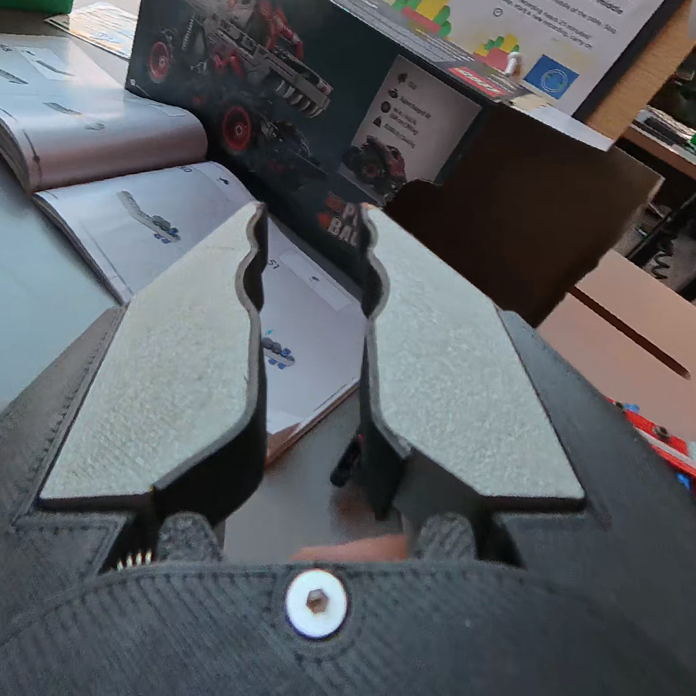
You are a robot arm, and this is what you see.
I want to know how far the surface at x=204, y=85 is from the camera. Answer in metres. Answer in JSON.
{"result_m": 0.321}

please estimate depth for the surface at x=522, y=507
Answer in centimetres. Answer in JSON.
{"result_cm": 6.9}

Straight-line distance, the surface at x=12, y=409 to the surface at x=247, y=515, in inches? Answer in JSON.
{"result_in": 5.7}

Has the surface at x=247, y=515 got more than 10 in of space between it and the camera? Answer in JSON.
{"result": false}

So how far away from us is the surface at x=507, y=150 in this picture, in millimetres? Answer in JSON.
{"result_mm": 263}

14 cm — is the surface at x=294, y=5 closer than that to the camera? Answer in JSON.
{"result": false}

